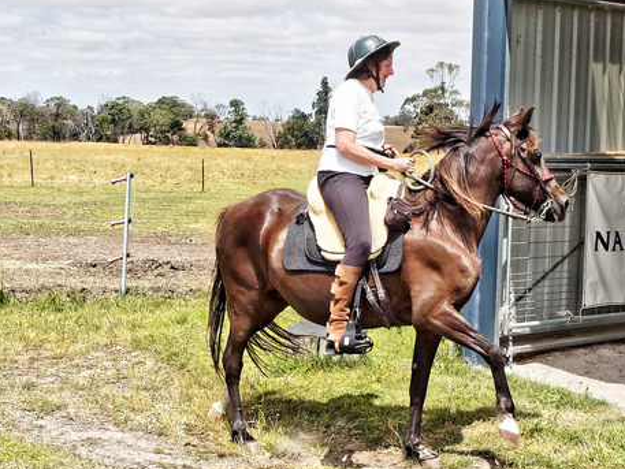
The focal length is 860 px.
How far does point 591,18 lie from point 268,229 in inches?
195

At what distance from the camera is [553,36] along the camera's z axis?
28.5 feet

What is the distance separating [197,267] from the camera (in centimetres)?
1274

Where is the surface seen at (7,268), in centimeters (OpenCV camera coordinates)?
(-432, 49, 1203)

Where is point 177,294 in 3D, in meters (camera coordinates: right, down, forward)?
(-1.66, 0.74, 10.50)

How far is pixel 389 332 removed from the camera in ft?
28.9

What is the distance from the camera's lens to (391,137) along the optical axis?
1732 inches

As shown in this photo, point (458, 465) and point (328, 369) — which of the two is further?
point (328, 369)

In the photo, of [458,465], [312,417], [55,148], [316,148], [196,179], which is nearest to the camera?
[458,465]

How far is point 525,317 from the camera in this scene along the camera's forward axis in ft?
28.4

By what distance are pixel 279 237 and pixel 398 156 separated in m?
0.96

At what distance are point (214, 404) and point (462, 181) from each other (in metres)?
2.40

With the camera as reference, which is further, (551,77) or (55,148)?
(55,148)

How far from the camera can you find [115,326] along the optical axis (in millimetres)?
8898

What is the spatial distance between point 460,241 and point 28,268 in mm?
8263

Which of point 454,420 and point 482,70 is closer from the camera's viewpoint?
point 454,420

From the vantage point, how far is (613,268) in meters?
8.97

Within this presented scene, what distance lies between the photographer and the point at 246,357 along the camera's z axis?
27.1 feet

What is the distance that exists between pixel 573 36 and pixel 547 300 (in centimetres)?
267

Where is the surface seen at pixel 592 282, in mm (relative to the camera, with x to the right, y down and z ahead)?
(2782, 475, 8804)

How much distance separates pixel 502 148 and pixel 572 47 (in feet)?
12.9

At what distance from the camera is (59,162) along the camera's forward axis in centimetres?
4267

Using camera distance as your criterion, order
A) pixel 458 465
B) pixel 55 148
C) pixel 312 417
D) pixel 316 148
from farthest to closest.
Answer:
pixel 316 148 > pixel 55 148 > pixel 312 417 > pixel 458 465
